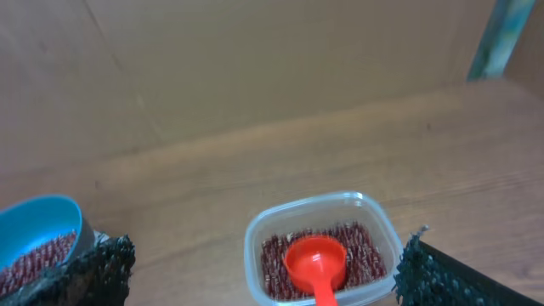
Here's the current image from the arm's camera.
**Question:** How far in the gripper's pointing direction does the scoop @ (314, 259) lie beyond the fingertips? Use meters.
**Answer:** 0.163

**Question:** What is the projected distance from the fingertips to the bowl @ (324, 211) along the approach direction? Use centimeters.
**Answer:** 20.2

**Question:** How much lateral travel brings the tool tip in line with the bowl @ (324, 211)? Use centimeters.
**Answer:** 6.4 to the right

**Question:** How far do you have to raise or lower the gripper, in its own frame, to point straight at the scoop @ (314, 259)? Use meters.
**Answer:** 0.171 down

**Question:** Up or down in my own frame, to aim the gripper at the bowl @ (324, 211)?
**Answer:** down

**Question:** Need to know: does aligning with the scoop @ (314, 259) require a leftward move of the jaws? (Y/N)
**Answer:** N

